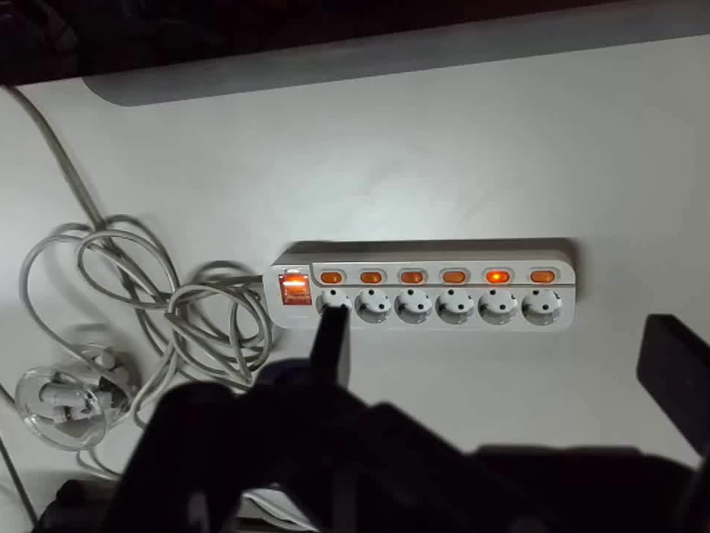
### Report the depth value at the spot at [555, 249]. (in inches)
20.4 in.

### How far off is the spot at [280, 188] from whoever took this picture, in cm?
56.6 cm.

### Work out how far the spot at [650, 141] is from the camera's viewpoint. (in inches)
18.3 in.

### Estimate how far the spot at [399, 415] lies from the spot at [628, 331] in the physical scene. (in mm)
518 mm.

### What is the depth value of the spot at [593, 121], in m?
0.471 m.

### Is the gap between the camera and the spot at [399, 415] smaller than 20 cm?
Yep.

